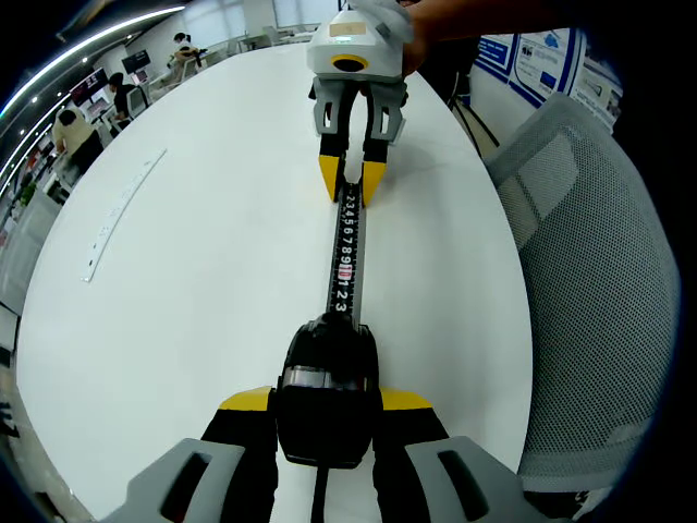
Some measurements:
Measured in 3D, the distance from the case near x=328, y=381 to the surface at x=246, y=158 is 12.2 inches.
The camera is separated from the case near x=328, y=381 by 3.3 inches.
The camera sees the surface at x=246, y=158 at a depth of 10.9 inches.
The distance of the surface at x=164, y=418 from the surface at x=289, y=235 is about 8.7 inches.
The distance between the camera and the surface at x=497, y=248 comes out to 8.1 inches.
